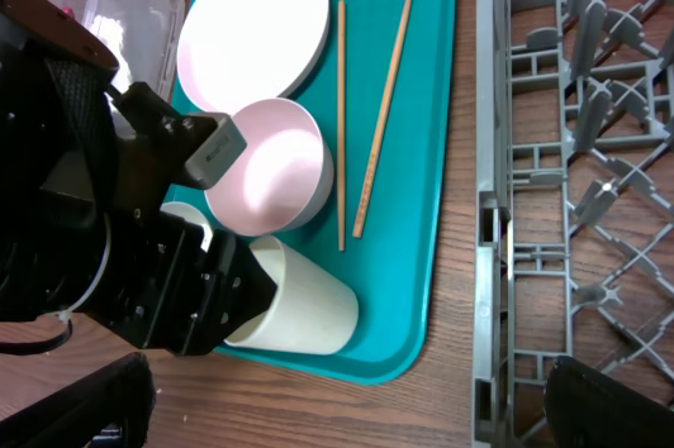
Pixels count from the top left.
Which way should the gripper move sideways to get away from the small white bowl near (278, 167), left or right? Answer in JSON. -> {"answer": "right"}
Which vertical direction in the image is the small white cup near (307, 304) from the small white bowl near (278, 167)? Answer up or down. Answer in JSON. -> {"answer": "down"}
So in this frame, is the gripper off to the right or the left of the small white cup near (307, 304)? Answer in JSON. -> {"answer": "right"}
